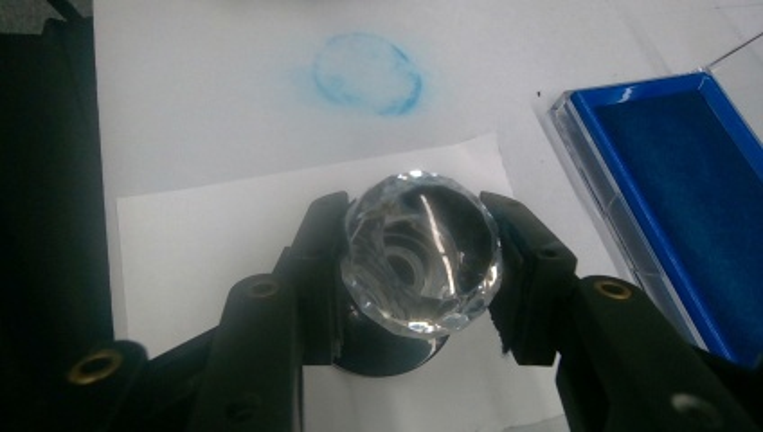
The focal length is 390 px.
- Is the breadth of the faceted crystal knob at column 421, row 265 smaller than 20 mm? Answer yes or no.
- no
